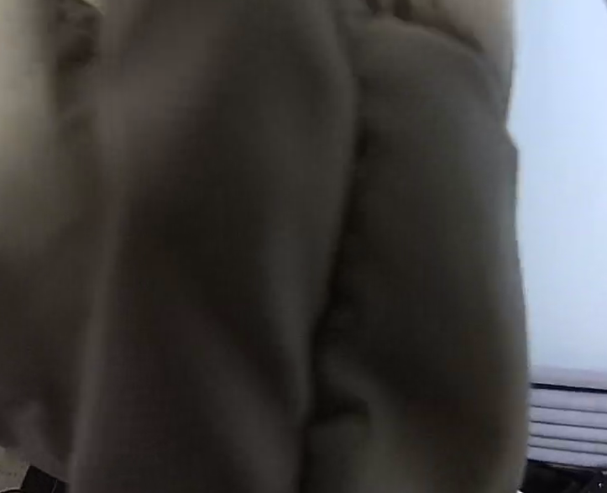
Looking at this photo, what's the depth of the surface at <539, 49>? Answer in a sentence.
The surface at <539, 49> appears at a camera distance of 110.1 centimetres.
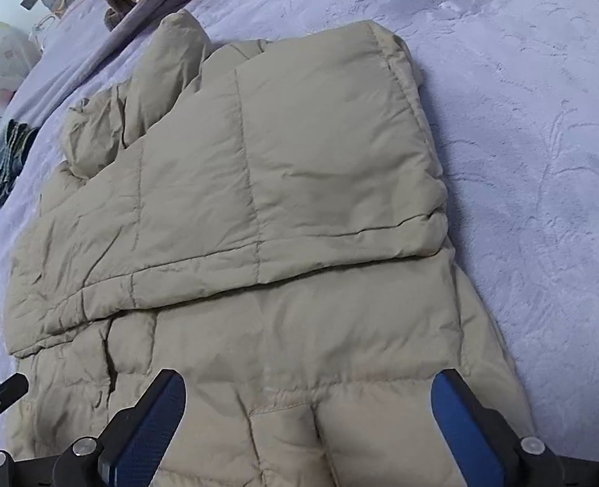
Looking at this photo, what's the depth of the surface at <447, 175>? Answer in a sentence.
The surface at <447, 175> appears at a camera distance of 18.8 centimetres.
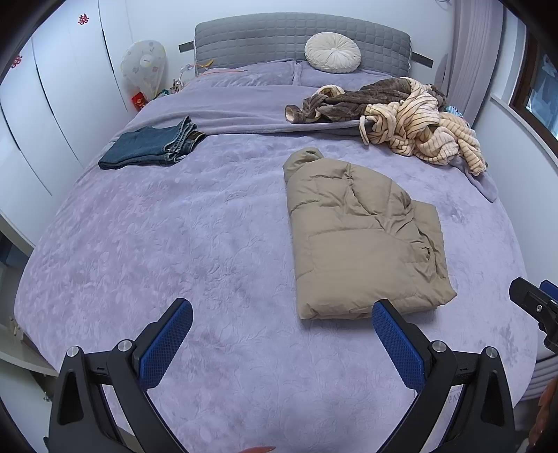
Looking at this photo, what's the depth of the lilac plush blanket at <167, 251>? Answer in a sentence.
The lilac plush blanket at <167, 251> appears at a camera distance of 42.6 centimetres.
